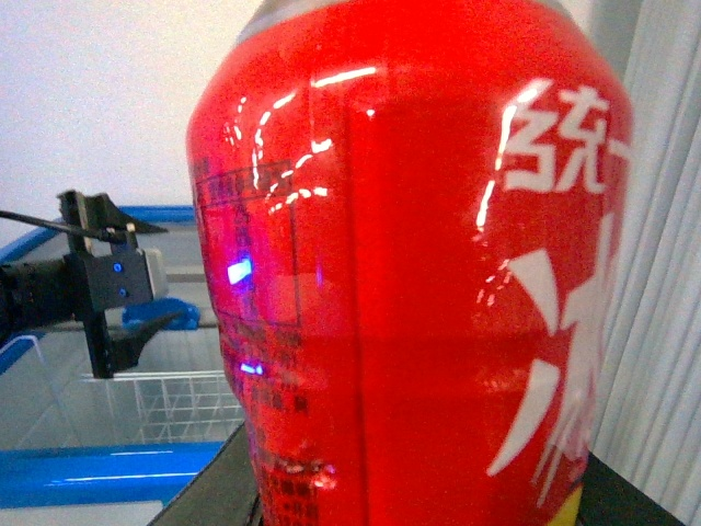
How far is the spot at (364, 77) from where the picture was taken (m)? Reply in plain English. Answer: The depth of the spot at (364, 77) is 0.058 metres.
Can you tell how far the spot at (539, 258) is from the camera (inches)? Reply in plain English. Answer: The spot at (539, 258) has a depth from the camera of 2.5 inches.
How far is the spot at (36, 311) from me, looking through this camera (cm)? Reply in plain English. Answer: The range from the camera to the spot at (36, 311) is 27.8 centimetres.
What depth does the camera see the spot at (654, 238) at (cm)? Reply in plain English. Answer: In this image, the depth of the spot at (654, 238) is roughly 54.6 centimetres.
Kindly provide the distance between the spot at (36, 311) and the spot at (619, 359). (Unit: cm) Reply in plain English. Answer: From the spot at (36, 311) to the spot at (619, 359) it is 70.9 centimetres.
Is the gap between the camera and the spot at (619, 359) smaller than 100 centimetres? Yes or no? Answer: yes
